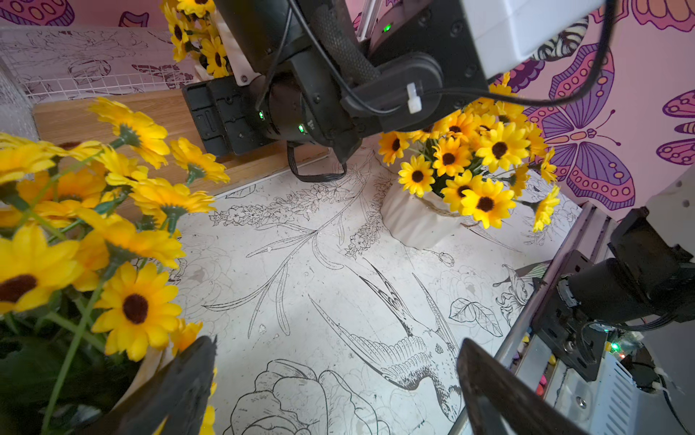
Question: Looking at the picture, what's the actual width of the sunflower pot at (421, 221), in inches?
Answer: It's about 3.4 in across.

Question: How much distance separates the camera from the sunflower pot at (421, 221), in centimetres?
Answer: The sunflower pot at (421, 221) sits about 28.1 cm away.

